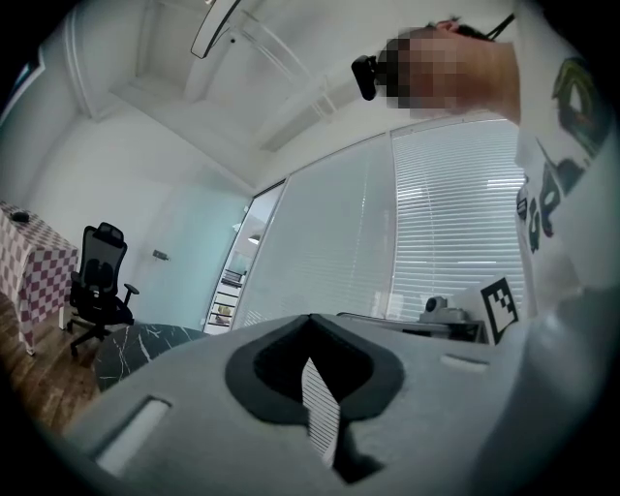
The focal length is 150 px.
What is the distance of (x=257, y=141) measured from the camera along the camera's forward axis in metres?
2.340

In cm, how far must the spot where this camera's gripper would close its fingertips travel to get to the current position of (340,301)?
58.9

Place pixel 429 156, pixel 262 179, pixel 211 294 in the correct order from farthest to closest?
1. pixel 262 179
2. pixel 211 294
3. pixel 429 156

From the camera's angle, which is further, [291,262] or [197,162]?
[197,162]

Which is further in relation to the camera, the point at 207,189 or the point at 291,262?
the point at 207,189

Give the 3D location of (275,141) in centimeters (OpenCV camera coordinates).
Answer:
(-64.8, -199.3, 238.8)

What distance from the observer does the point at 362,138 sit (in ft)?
3.359

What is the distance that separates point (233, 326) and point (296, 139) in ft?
9.088

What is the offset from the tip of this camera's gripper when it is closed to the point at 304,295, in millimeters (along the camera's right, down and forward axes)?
(-37, 221, 677)

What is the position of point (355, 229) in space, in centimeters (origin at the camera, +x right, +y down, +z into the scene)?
(24.1, -9.5, 75.7)

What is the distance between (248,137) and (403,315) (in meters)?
3.203

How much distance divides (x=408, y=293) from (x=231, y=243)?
7.246 ft

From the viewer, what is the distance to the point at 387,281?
553mm

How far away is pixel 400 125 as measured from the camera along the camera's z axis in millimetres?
813

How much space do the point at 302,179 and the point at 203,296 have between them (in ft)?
6.531

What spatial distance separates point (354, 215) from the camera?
79.5cm

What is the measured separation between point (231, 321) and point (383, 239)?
1.342m

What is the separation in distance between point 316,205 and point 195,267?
1.791 m

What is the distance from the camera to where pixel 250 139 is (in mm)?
2221

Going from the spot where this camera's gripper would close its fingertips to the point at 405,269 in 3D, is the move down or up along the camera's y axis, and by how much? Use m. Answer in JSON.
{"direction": "down", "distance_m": 0.039}

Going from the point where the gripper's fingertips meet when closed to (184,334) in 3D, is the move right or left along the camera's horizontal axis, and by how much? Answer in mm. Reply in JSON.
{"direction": "left", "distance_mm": 749}

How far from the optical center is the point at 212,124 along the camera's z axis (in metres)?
1.684

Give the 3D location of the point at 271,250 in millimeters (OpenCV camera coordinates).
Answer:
(-316, 30, 1187)

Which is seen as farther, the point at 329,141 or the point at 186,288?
the point at 186,288

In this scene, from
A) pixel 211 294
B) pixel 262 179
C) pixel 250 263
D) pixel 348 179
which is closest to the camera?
pixel 348 179

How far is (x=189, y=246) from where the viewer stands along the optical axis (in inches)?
63.06

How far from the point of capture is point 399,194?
2.158ft
